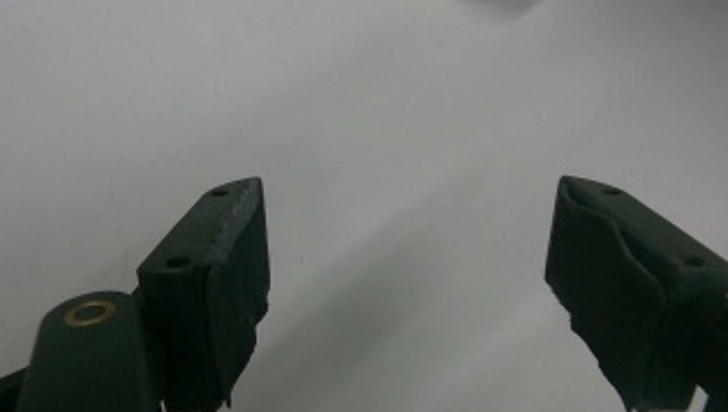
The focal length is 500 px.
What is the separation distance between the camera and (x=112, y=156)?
0.508 ft

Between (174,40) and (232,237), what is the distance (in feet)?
0.369

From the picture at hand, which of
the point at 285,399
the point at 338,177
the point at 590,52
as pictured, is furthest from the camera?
the point at 590,52

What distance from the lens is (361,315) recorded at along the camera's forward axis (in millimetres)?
145

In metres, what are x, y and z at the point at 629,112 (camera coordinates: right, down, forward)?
(0.093, -0.033, 0.175)

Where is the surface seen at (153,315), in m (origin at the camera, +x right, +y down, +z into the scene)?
(-0.030, 0.016, 0.072)

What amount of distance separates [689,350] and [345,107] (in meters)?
0.121

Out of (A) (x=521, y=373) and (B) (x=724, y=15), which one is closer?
(A) (x=521, y=373)

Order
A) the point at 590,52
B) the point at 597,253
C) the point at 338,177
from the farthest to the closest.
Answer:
the point at 590,52
the point at 338,177
the point at 597,253

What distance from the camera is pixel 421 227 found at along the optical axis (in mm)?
155

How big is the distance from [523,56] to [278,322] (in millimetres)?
124

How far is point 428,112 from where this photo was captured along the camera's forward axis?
169 mm

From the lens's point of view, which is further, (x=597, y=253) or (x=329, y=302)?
(x=329, y=302)

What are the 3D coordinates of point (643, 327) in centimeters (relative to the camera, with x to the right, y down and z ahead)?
(4.4, 1.9, 7.6)

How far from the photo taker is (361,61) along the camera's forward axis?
6.80 inches

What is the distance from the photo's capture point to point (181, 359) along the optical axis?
2.85 inches

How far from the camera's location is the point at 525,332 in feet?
0.484

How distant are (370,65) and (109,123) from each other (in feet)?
0.281

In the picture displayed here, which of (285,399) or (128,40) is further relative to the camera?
(128,40)

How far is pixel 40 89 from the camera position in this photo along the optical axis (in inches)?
6.30

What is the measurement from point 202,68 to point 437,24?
83 mm

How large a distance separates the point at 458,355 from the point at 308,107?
0.091 meters

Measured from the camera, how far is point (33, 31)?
16.6cm
